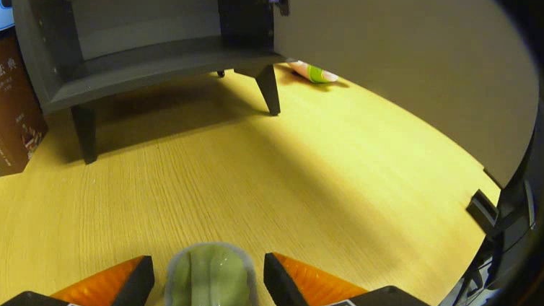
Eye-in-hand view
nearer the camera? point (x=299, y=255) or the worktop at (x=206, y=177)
point (x=299, y=255)
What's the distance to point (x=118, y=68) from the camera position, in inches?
10.7
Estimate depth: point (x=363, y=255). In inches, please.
8.2
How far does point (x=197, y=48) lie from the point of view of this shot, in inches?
14.5
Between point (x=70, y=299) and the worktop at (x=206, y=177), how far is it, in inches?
8.9
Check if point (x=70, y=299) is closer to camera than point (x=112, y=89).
yes
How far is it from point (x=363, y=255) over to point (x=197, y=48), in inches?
17.2
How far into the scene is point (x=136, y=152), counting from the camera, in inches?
11.7
